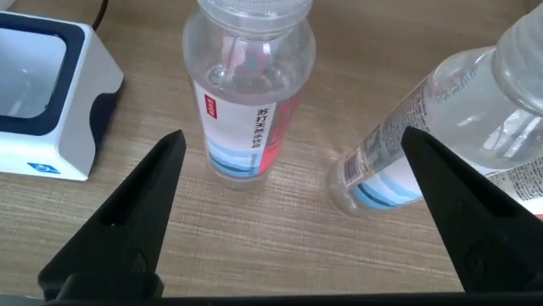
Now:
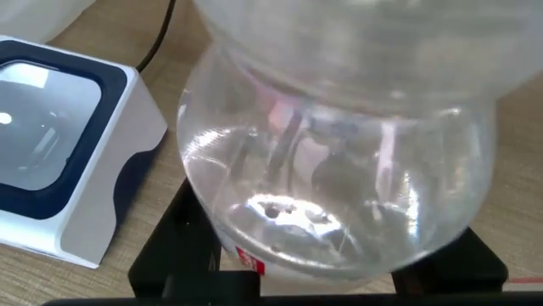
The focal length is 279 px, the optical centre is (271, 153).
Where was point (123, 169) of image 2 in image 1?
[94, 104]
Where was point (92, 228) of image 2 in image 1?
[78, 145]
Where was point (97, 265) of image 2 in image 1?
[86, 177]
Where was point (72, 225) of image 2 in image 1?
[64, 140]
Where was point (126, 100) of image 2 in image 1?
[87, 50]
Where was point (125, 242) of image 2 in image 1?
[104, 163]
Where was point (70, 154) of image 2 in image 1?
[52, 92]
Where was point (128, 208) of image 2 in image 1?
[102, 138]
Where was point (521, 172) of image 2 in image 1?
[401, 85]
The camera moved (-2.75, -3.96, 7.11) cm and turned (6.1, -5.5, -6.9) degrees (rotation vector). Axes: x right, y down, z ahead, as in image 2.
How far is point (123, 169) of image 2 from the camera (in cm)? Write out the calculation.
Same point in image 1: (94, 104)
Lens distortion: small
With the camera's turn undone = (94, 104) rotated by (-6.1, 5.5, 6.9) degrees = (137, 118)
Parallax in y = 118 - 169 = -51 px
Pixels from centre = 118 - 153 = -35 px
Depth = (focal length * move down - pixels from centre * move ahead) / parallax = (279 * (-3.96) - (-35) * 7.11) / (-51) = (-1104.84 - (-248.85)) / (-51) = -855.99 / (-51) = 16.8 cm
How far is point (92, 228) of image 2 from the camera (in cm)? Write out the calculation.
Same point in image 1: (78, 145)
Lens distortion: small
With the camera's turn undone = (78, 145) rotated by (-6.1, 5.5, 6.9) degrees = (116, 154)
Parallax in y = 154 - 228 = -74 px
Pixels from centre = 154 - 153 = 1 px
Depth = (focal length * move down - pixels from centre * move ahead) / parallax = (279 * (-3.96) - 1 * 7.11) / (-74) = (-1104.84 - 7.11) / (-74) = -1111.95 / (-74) = 15.0 cm
